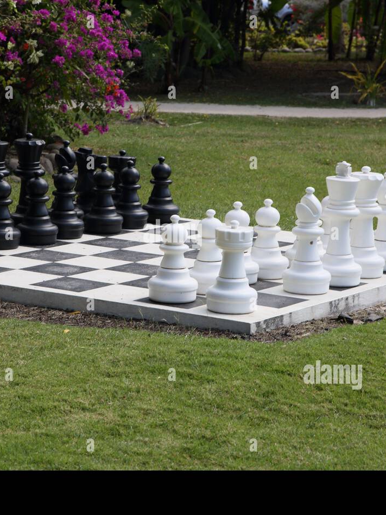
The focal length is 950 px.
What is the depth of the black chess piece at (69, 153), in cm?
771.1
